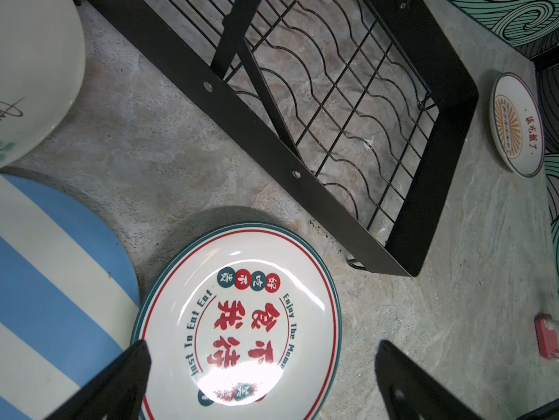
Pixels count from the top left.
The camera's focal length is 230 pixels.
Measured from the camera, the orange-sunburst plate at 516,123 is 21 inches away.
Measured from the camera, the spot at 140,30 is 7 inches away.
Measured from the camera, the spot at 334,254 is 11 inches away.
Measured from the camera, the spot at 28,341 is 6 inches away.
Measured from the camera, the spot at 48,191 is 6 inches away.
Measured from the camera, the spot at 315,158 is 11 inches away.
